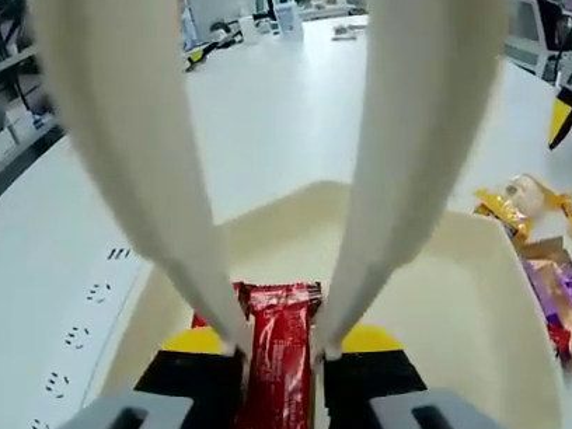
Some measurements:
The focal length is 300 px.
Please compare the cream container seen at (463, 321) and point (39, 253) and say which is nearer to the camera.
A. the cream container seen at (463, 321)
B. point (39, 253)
A

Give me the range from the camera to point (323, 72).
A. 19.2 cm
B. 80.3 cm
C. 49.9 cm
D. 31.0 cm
C

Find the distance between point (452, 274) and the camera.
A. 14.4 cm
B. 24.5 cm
A

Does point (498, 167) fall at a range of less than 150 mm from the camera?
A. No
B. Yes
A

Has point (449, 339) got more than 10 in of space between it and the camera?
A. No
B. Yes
A

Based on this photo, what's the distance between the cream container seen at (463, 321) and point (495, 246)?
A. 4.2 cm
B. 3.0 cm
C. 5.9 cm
A

